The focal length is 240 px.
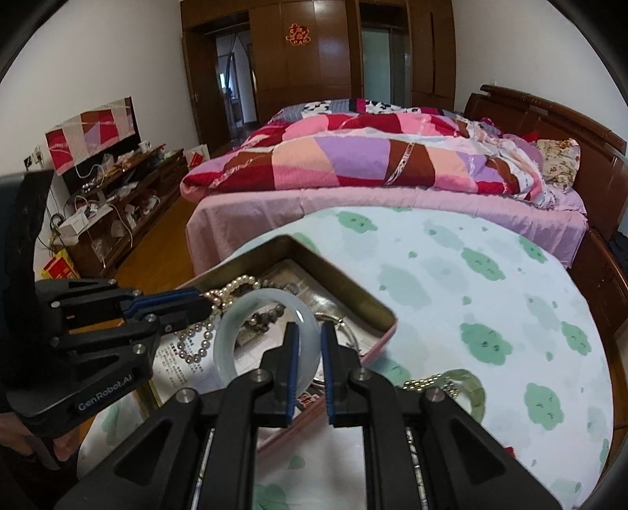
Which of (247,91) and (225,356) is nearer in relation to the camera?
(225,356)

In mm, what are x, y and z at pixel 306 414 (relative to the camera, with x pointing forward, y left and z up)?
(126, 0, -89)

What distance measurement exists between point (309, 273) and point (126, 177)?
1.886 meters

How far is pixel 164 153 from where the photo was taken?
168.9cm

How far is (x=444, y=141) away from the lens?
2.660 ft

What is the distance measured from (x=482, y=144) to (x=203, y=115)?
10.815 ft

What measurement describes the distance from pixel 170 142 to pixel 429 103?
319.2 cm

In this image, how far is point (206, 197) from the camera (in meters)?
0.789

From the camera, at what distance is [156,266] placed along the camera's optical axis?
1243 millimetres

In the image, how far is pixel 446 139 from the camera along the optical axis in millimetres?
818

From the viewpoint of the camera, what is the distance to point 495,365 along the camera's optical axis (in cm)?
16.3

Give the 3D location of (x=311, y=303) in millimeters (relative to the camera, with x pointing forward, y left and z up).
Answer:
(235, -5, -35)

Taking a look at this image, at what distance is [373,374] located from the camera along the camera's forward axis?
77 mm

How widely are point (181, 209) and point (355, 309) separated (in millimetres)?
1934

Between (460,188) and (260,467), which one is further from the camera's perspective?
(460,188)

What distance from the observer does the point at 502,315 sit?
0.646ft

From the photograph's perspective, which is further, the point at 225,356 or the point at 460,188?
the point at 460,188

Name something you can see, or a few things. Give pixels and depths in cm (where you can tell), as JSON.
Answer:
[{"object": "cloud-print cloth", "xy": [491, 306], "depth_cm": 20.9}, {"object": "jade bangle", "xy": [267, 337]}, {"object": "bed", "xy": [353, 165], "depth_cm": 71.3}]
